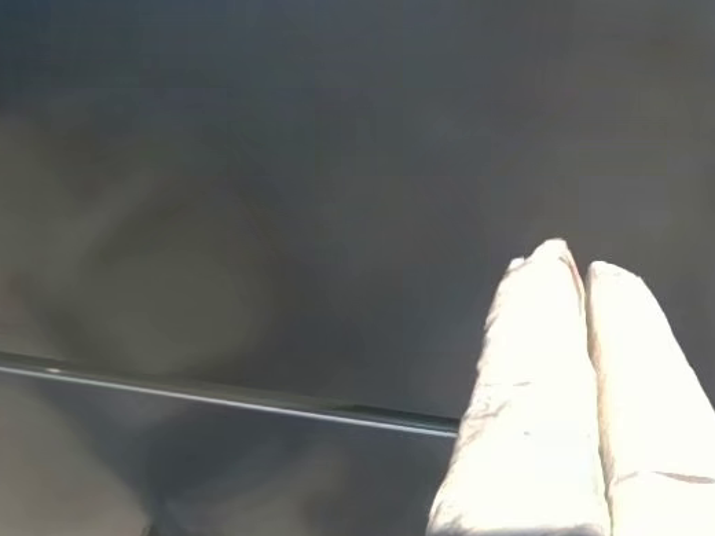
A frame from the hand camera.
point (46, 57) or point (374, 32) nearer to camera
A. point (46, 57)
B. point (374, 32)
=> B.
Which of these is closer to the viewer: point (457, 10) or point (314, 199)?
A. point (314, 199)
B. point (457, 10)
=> B.
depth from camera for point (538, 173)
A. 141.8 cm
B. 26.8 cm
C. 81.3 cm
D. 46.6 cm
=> B.
